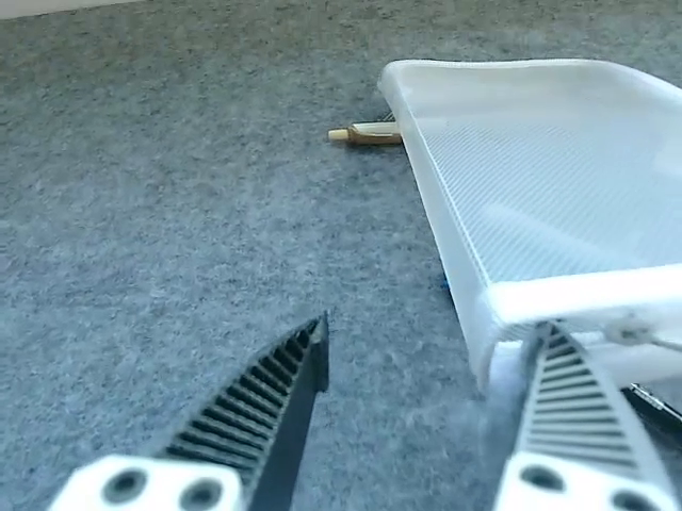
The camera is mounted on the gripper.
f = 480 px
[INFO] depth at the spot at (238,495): 73 mm
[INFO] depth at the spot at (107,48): 374 mm
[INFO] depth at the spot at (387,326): 228 mm
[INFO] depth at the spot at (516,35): 370 mm
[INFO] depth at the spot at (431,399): 207 mm
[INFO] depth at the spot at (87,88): 345 mm
